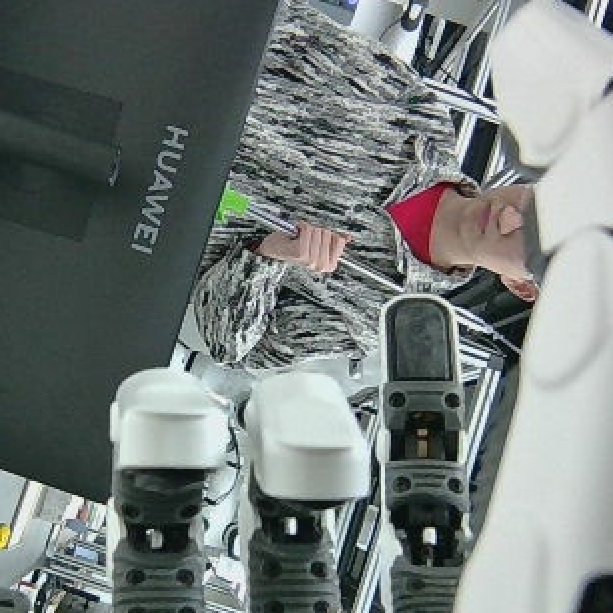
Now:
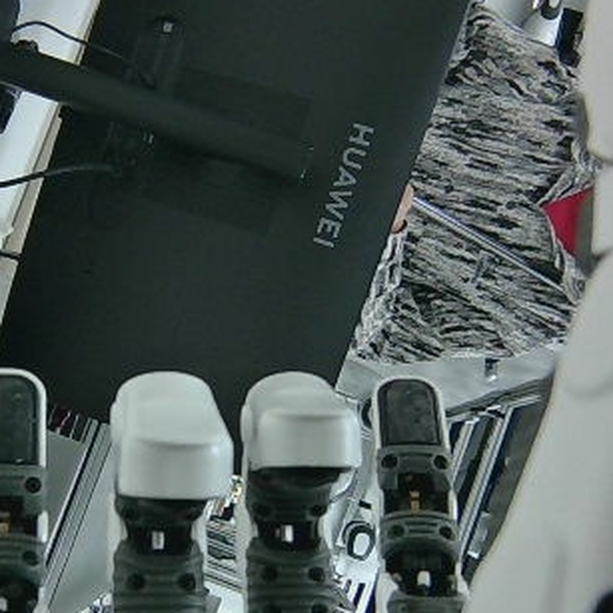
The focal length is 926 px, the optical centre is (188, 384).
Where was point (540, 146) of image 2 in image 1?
[386, 145]
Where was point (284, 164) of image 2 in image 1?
[92, 168]
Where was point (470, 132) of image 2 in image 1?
[316, 132]
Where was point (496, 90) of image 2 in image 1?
[337, 90]
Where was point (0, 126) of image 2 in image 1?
out of view
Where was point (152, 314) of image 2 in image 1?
out of view
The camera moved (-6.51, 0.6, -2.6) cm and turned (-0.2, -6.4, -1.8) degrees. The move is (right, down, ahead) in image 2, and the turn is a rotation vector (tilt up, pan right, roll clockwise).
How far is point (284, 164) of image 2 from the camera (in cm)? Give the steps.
In image 1: (92, 168)
Lens distortion: small
With the camera's turn undone = (92, 168) rotated by (0.2, 6.4, 1.8) degrees = (203, 164)
Parallax in x = 203 - 284 = -81 px
Pixels from centre = 203 - 188 = 15 px
Depth = (focal length * move right - pixels from centre * move ahead) / parallax = (926 * (-6.51) - 15 * (-2.6)) / (-81) = (-6028.26 - (-39)) / (-81) = -5989.26 / (-81) = 73.9 cm
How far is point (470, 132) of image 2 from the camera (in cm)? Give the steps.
In image 1: (316, 132)
Lens distortion: small
With the camera's turn undone = (316, 132) rotated by (0.2, 6.4, 1.8) degrees = (432, 129)
Parallax in x = 432 - 470 = -38 px
Pixels from centre = 432 - 188 = 244 px
Depth = (focal length * move right - pixels from centre * move ahead) / parallax = (926 * (-6.51) - 244 * (-2.6)) / (-38) = (-6028.26 - (-634.4)) / (-38) = -5393.86 / (-38) = 141.9 cm
